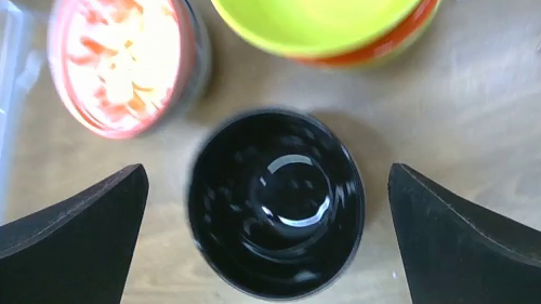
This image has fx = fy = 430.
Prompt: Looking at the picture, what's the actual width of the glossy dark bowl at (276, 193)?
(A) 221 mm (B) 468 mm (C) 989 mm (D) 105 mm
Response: D

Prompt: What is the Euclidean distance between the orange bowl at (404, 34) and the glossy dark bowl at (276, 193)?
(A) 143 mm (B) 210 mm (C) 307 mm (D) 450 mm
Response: A

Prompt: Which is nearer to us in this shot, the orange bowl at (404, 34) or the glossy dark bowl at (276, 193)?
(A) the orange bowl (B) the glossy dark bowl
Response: A

